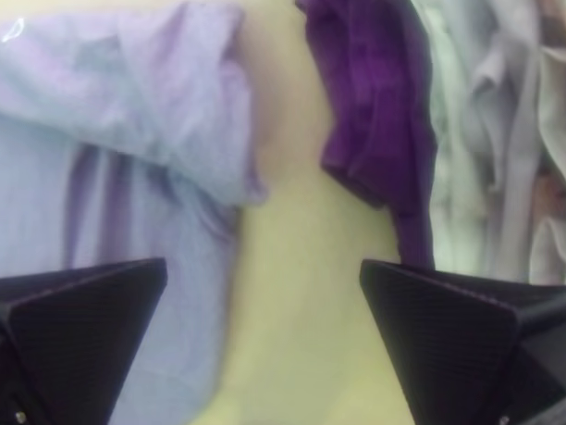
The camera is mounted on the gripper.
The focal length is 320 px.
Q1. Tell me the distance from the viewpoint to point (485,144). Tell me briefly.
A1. The z-distance from the camera to point (485,144) is 4.4 in.

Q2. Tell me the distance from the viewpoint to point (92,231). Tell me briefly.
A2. The z-distance from the camera to point (92,231) is 7.3 in.

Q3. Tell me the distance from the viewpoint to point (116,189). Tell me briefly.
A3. The z-distance from the camera to point (116,189) is 6.9 in.

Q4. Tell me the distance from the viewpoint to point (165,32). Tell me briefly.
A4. The z-distance from the camera to point (165,32) is 4.9 in.

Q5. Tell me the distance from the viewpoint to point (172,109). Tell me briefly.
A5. The z-distance from the camera to point (172,109) is 5.1 in.

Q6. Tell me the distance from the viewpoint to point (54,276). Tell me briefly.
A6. The z-distance from the camera to point (54,276) is 2.3 in.

